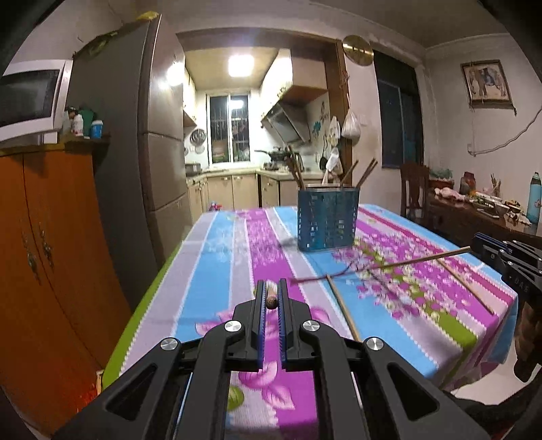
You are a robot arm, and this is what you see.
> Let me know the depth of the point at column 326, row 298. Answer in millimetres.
309mm
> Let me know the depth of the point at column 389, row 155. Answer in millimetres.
1743mm
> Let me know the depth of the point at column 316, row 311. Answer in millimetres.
283mm
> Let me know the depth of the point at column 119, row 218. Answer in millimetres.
790mm
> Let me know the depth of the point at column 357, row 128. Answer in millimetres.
1480mm
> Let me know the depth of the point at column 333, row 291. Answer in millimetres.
323mm
